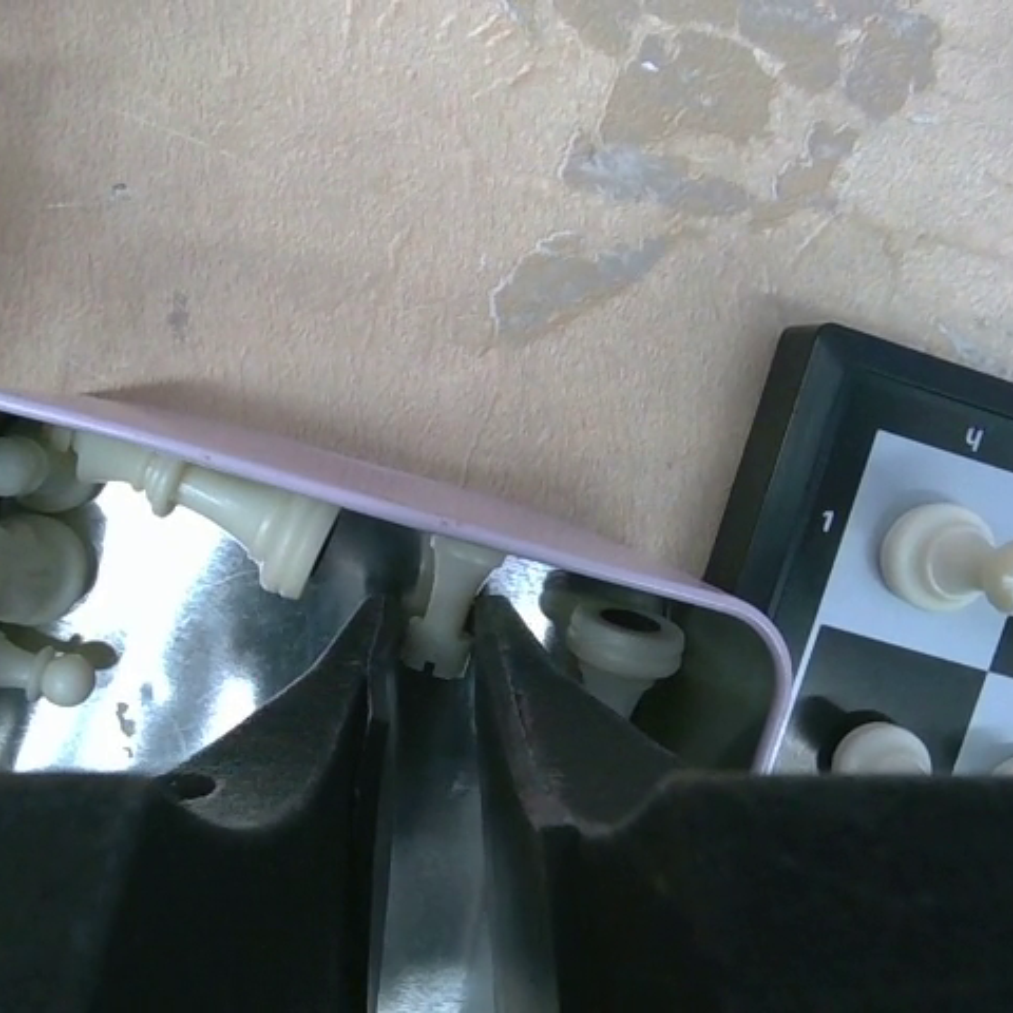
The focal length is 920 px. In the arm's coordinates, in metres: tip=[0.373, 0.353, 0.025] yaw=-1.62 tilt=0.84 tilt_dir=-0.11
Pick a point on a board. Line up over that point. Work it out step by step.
Board: at (891, 431)
Spot straight below the gripper: (435, 614)
Gap right in the picture: about 0.074 m
Gap up in the picture: about 0.031 m
Picture right, in the arm's axes = (cos(yaw), sin(yaw)) = (cos(-1.62), sin(-1.62)) = (-0.049, -0.999)
Picture up, in the arm's axes = (-sin(yaw), cos(yaw)) = (0.999, -0.049)
Move = gap right * picture right + gap up * picture up = 0.074 * (-0.049, -0.999) + 0.031 * (0.999, -0.049) = (0.027, -0.075) m
New position = tip + move = (0.373, 0.353) + (0.027, -0.075) = (0.400, 0.278) m
Length of the move = sqrt(0.027^2 + (-0.075)^2) = 0.080 m
Lined up before moving (within 0.02 m)? 0.080 >= 0.02, so no
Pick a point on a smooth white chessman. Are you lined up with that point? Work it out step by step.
Smooth white chessman: at (946, 568)
Spot straight below the gripper: (435, 614)
Gap right in the picture: about 0.079 m
Gap up in the picture: about 0.009 m
Picture right, in the arm's axes = (cos(yaw), sin(yaw)) = (cos(-1.62), sin(-1.62)) = (-0.049, -0.999)
Picture up, in the arm's axes = (-sin(yaw), cos(yaw)) = (0.999, -0.049)
Move = gap right * picture right + gap up * picture up = 0.079 * (-0.049, -0.999) + 0.009 * (0.999, -0.049) = (0.005, -0.079) m
New position = tip + move = (0.373, 0.353) + (0.005, -0.079) = (0.378, 0.274) m
Length of the move = sqrt(0.005^2 + (-0.079)^2) = 0.079 m
Lined up (within 0.02 m)? 0.079 >= 0.02, so no
